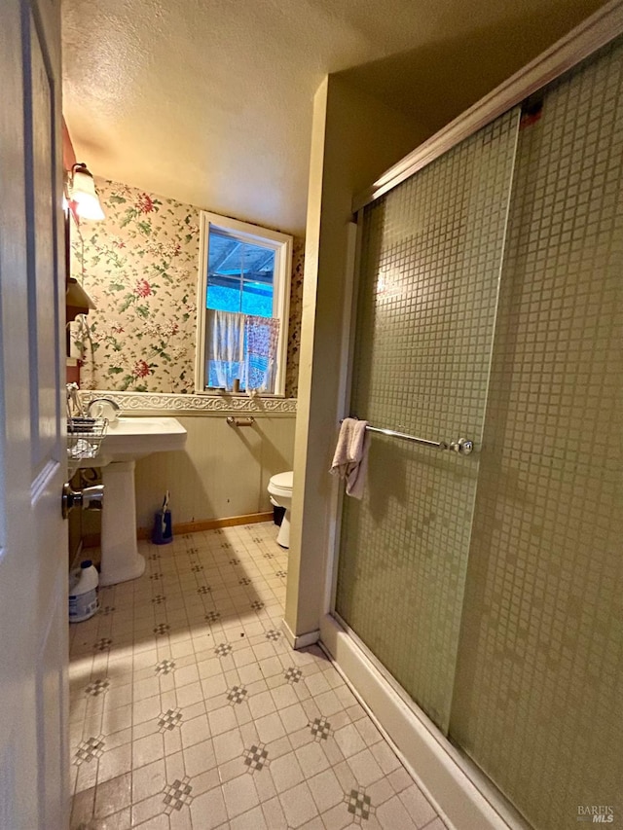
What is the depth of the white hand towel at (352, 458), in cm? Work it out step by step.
Opposite edges: (360, 420), (348, 496)
True span ~ 29.4 cm
Span in pixels = sqrt((360 - 348)**2 + (496 - 420)**2) = 77 px
Focal length ~ 330 px
Distance = focal length * true span / span in pixels = 330 * 29.4 / 77 = 126.0 cm
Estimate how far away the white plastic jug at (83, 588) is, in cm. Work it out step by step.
Opposite edges: (83, 560), (83, 621)
True span ~ 27.9 cm
Span in pixels = 621 - 560 = 61 px
Distance = focal length * true span / span in pixels = 330 * 27.9 / 61 = 150.9 cm
